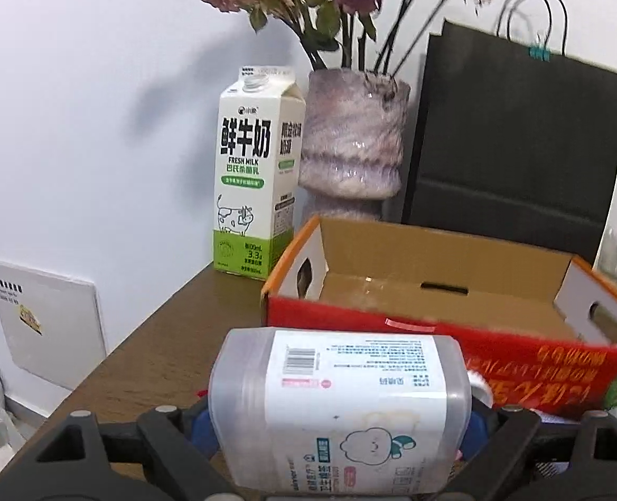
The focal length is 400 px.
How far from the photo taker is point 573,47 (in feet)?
1.42

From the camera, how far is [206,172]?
2.014 ft

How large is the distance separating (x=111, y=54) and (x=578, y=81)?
72.2cm

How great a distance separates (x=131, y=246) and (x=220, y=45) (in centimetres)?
38.8

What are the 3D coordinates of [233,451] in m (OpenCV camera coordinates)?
(-0.024, 0.061, 0.109)

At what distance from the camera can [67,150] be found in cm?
65.6

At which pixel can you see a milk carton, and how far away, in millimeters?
(252,176), 404 millimeters

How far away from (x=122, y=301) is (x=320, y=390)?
73.3cm

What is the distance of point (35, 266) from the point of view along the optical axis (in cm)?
76.4

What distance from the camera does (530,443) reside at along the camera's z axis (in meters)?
0.07

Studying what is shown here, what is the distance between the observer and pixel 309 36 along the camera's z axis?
401mm

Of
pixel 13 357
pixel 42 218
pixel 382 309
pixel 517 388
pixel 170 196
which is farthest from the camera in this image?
pixel 13 357

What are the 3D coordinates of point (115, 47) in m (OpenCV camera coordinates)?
(-0.347, -0.369, 0.577)

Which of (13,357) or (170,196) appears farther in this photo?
(13,357)

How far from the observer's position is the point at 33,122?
25.77 inches

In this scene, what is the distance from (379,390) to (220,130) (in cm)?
36.0

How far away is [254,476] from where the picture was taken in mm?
111

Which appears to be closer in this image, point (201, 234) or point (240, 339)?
point (240, 339)

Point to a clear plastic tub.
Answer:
(338, 407)

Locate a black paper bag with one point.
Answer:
(519,139)
